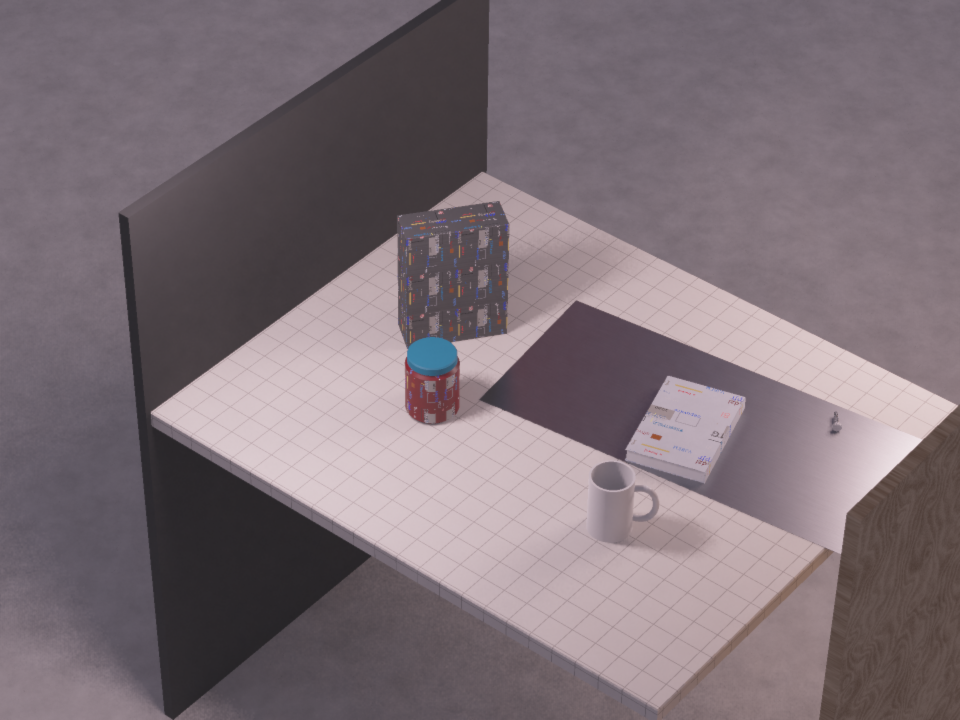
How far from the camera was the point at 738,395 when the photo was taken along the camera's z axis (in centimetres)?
419.4

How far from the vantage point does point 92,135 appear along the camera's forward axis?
5880mm

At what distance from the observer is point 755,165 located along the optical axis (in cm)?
582.4

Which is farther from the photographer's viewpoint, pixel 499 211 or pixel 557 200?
pixel 557 200

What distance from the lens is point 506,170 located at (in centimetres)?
580.1

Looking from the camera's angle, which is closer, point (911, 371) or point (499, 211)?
point (499, 211)

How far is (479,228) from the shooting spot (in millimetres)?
4186

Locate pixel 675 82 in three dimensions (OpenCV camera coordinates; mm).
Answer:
(427, -607, 6054)

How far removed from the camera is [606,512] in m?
3.943

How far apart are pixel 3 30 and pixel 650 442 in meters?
2.598

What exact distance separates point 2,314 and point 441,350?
5.123 feet

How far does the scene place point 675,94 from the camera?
601.9cm

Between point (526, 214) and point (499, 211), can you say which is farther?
point (526, 214)

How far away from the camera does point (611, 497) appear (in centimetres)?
392.3

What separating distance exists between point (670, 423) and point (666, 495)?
135 mm

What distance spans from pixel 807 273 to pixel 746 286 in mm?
133

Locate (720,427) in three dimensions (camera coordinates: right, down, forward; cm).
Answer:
(35.9, 10.1, 413.8)
